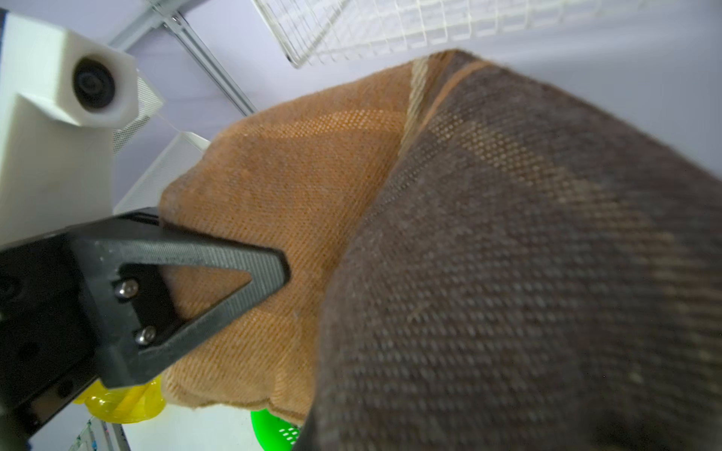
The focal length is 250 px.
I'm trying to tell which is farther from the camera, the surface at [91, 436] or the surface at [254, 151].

surface at [91, 436]

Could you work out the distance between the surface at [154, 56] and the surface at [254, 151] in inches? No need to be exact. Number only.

24

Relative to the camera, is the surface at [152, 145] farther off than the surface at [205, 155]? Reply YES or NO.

YES

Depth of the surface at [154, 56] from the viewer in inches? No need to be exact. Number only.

20

